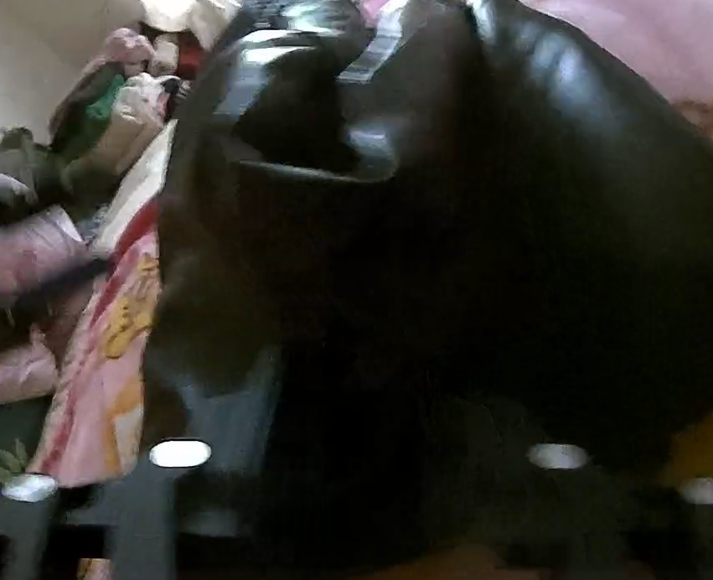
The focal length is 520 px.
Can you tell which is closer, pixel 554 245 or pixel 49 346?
pixel 554 245

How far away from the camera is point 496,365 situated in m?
0.13

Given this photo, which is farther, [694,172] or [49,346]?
[49,346]

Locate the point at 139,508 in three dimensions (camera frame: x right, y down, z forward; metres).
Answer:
(-0.034, 0.036, 0.072)

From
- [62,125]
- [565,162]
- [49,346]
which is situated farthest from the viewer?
[62,125]

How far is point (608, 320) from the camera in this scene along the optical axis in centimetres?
11.4

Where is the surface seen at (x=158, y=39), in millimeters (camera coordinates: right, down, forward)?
(-1052, -1278, 2320)

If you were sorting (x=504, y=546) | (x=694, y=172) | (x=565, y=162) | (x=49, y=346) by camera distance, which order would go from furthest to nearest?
(x=49, y=346)
(x=565, y=162)
(x=694, y=172)
(x=504, y=546)

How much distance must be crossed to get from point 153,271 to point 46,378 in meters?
0.46

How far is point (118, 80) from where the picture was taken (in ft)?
6.75

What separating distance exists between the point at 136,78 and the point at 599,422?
2390 mm

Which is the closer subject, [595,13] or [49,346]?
[595,13]

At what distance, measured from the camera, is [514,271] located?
0.13 meters

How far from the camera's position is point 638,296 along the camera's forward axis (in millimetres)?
109

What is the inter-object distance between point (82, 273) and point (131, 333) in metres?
0.35

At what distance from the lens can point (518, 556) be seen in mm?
68

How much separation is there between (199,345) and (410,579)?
0.315 ft

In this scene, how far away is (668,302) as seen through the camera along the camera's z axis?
0.341 ft

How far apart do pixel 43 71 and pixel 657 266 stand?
11.265ft

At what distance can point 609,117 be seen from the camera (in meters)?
0.12

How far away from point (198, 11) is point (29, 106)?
3.776 feet

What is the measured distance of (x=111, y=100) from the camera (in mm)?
1996

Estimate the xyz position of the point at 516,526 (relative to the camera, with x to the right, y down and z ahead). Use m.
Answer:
(0.024, 0.037, 0.071)
